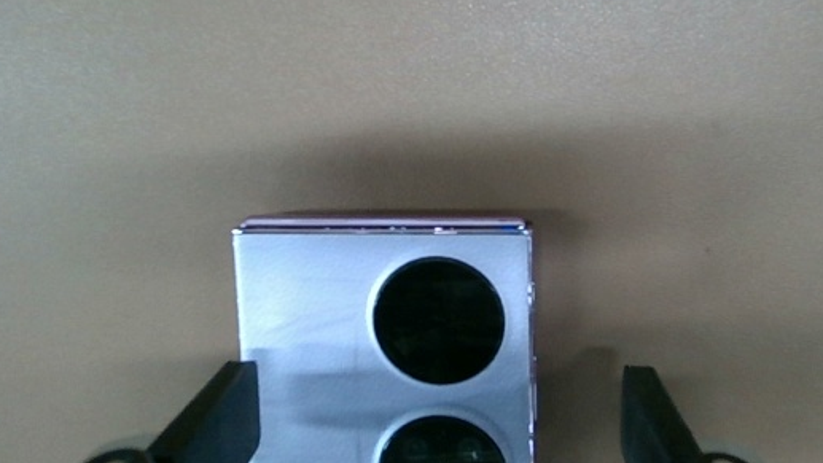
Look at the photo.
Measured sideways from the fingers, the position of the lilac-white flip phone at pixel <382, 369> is 14 mm left.
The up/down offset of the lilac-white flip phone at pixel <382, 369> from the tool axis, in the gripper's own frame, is 8 mm up.
